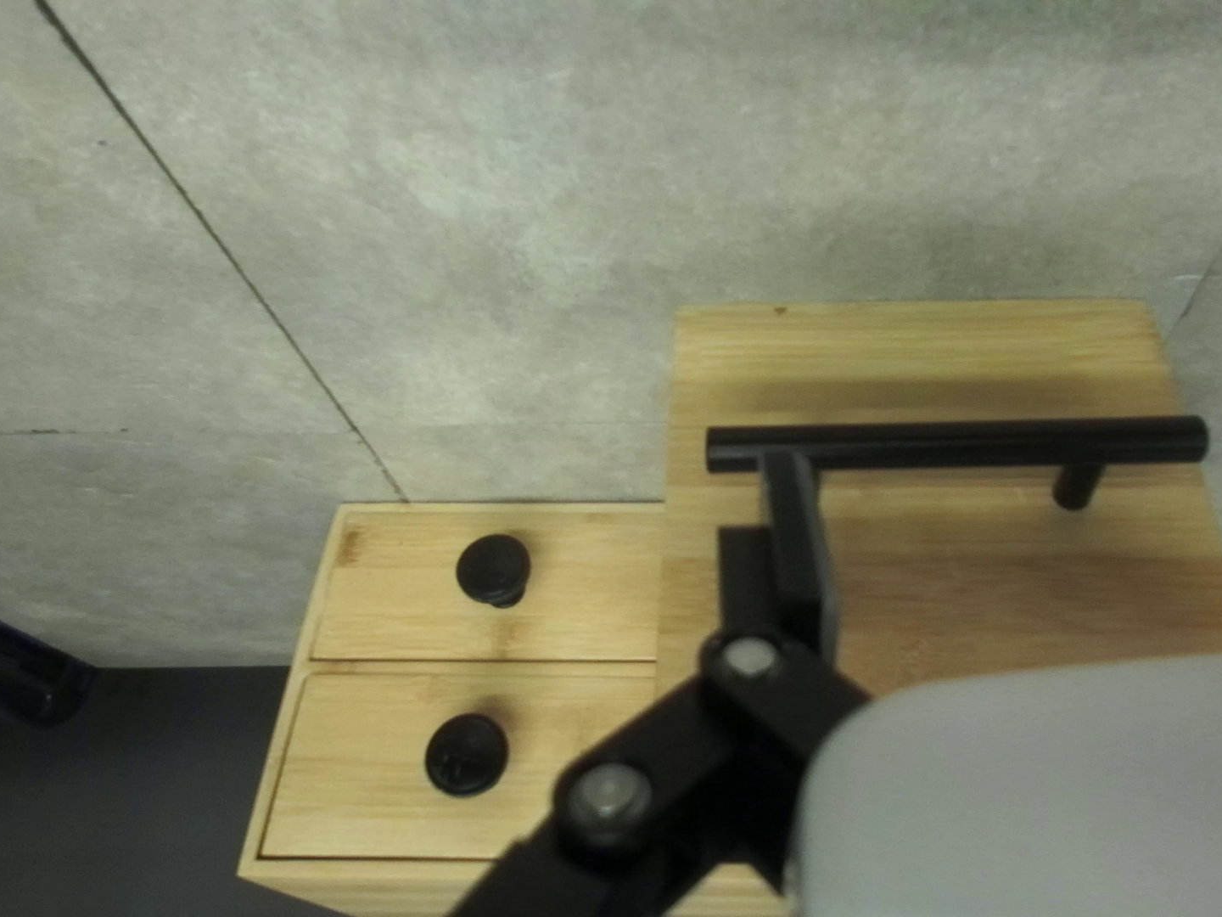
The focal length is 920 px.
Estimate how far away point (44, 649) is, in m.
0.604
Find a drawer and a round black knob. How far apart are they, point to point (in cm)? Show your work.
Drawer: at (399, 612), depth ≈ 40.0 cm
Round black knob: at (495, 561), depth ≈ 38.7 cm
Offset across the image ≈ 5.1 cm
Depth offset = 40.0 - 38.7 = 1.3 cm
Straight-line distance = √(offset across the image² + depth offset²) = √(5.1² + 1.3²) = 5.3 cm
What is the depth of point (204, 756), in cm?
66.2
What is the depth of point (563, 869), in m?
0.093
